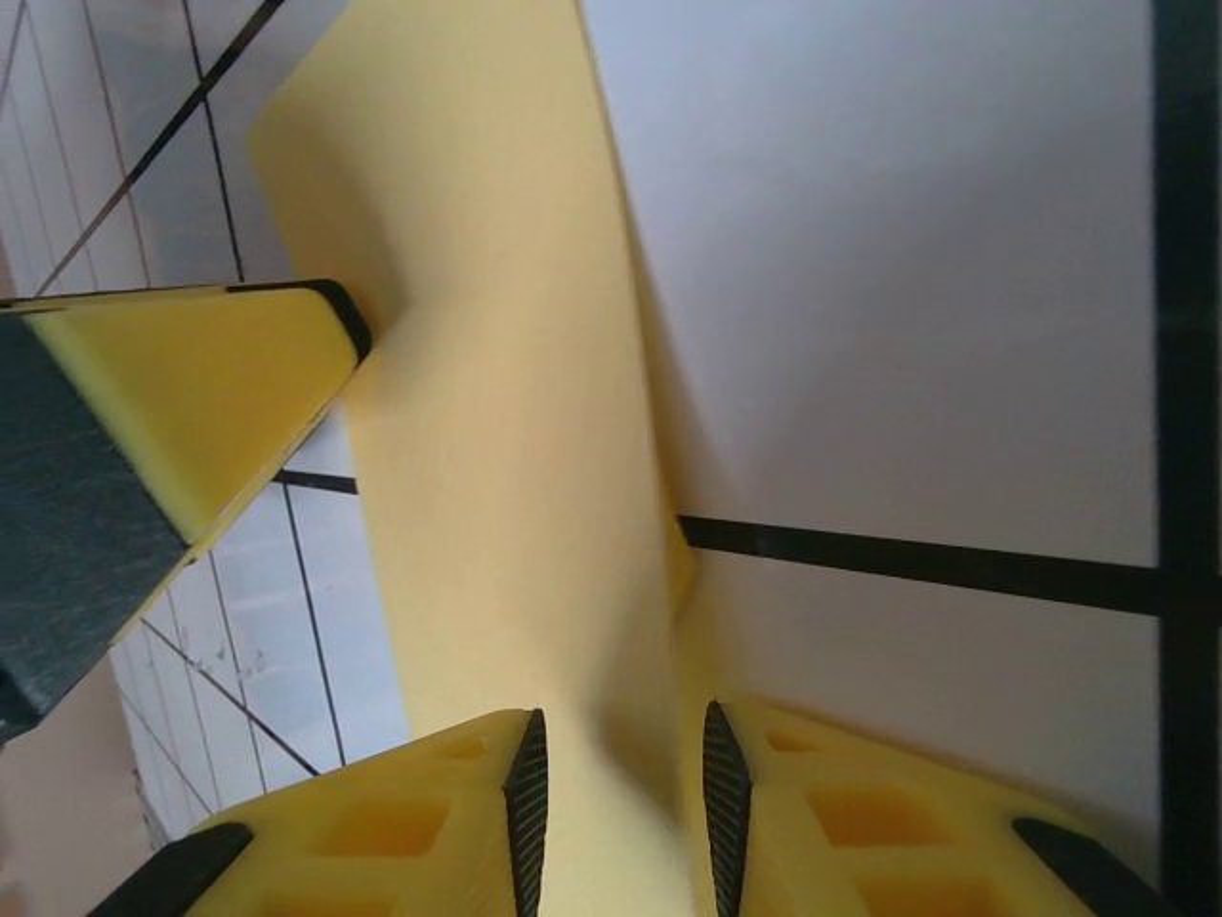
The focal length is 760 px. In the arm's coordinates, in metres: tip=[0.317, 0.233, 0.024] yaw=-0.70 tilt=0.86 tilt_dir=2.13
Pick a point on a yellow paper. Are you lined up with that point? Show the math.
Yellow paper: at (434, 161)
Going straight down, the gripper lands at: (696, 706)
Gap right in the image ~ -0.052 m
Gap up in the image ~ 0.076 m
Image right, in the arm's axes = (cos(yaw), sin(yaw)) = (cos(-0.70), sin(-0.70)) = (0.765, -0.644)
Image up, in the arm's axes = (-sin(yaw), cos(yaw)) = (0.644, 0.765)
Move = gap right * image right + gap up * image up = -0.052 * (0.765, -0.644) + 0.076 * (0.644, 0.765) = (0.009, 0.092) m
New position = tip + move = (0.317, 0.233) + (0.009, 0.092) = (0.326, 0.325) m
Length of the move = sqrt(0.009**2 + 0.092**2) = 0.092 m
Lined up (within 0.02 m)? 0.092 >= 0.02, so no
